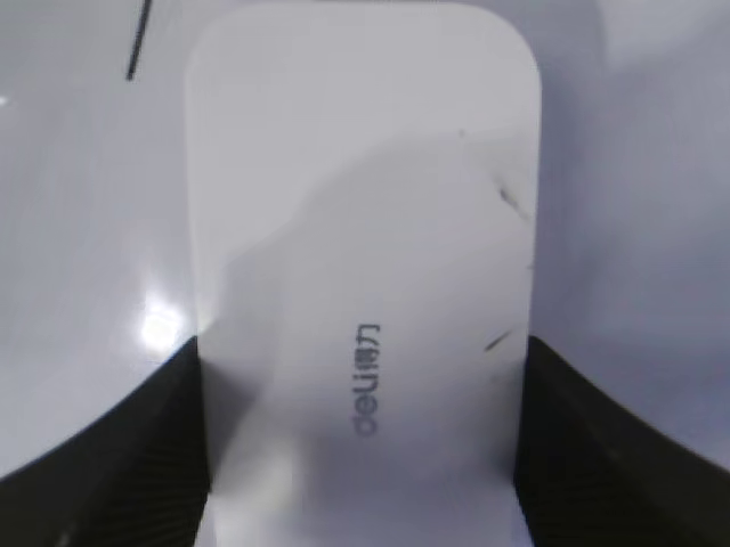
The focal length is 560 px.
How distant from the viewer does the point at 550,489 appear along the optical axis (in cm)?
9.3

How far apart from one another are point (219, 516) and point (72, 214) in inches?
3.90

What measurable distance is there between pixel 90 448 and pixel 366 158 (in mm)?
59

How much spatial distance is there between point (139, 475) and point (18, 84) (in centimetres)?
12.5

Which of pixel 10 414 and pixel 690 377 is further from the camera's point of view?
pixel 10 414

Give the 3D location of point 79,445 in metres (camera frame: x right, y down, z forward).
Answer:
(-0.039, 0.026, 0.077)

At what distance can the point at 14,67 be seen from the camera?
152mm

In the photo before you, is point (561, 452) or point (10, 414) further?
point (10, 414)

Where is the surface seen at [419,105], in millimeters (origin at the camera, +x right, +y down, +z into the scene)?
(8, -24, 92)

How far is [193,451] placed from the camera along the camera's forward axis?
98mm

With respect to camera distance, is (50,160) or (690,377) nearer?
(690,377)

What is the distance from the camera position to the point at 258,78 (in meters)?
0.091

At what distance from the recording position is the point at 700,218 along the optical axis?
12.8 cm

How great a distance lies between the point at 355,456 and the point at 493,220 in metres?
0.050

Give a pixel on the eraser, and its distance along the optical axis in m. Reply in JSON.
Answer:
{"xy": [365, 250], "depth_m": 0.096}

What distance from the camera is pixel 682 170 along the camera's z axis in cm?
12.6

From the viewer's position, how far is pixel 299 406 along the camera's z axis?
0.332 ft

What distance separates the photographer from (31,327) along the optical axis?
0.574 feet
